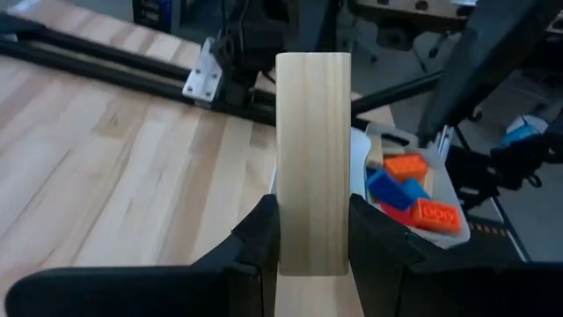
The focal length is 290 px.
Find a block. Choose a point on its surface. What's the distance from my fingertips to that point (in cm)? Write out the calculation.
Where the fingertips would meet: at (310, 211), depth ≈ 11.0 cm
Block: at (435, 215), depth ≈ 39.1 cm
Ahead = object depth − fingertip depth = 39.1 − 11.0 = 28.1 cm
Right of the fingertips ≈ 19.8 cm
Down from the fingertips ≈ 5.5 cm
Total distance = √(ahead² + right² + down²) = √(28.1² + 19.8² + 5.5²) = 34.8 cm
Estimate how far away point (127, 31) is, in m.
0.561
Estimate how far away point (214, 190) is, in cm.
39.7
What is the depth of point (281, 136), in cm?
9.8
